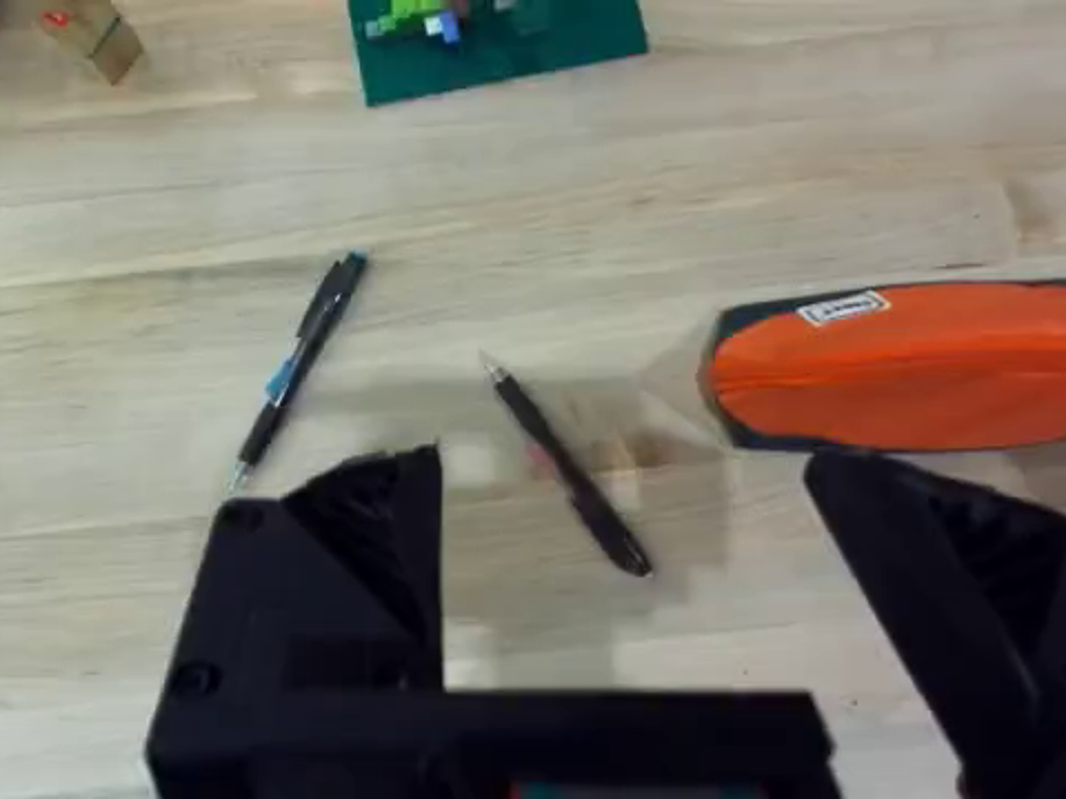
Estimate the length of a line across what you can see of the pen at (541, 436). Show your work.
Actual size ≈ 14.6 cm
Endpoints: (481, 353), (643, 576)
Size in the image = √((643 − 481)² + (576 − 353)²) = 276 px
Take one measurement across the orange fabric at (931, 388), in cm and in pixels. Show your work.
Actual size ≈ 7.9 cm
Endpoints: (931, 285), (931, 449)
Size in the image = 449 − 285 = 164 px
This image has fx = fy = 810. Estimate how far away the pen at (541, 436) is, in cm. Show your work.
Depth = focal length × actual size ÷ size in the image = 810 × 14.6 ÷ 276 = 42.8 cm
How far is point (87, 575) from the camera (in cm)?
43.7
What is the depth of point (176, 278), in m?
0.45
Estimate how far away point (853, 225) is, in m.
0.45
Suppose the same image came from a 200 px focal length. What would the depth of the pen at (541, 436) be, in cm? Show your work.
Depth = focal length × actual size ÷ size in the image = 200 × 14.6 ÷ 276 = 10.6 cm
